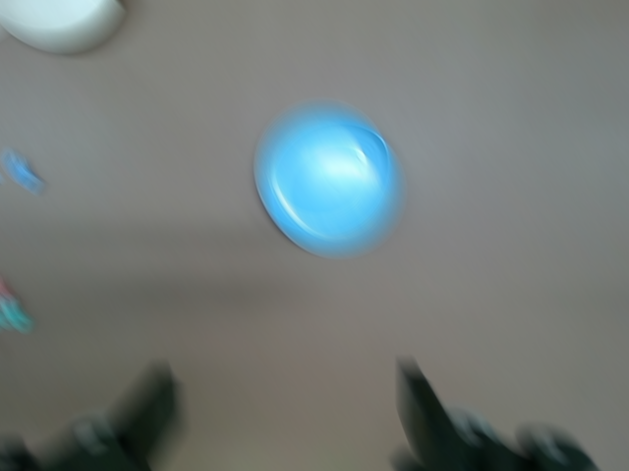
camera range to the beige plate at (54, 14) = 21 in.
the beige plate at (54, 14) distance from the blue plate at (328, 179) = 17 in.
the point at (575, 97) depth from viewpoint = 22 in.
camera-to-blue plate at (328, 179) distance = 22 in.
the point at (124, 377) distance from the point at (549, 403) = 28 in.
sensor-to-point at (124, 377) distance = 24 in.
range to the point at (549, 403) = 25 in.
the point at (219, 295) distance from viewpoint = 23 in.
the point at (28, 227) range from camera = 22 in.
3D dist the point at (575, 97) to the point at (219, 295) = 24 in.
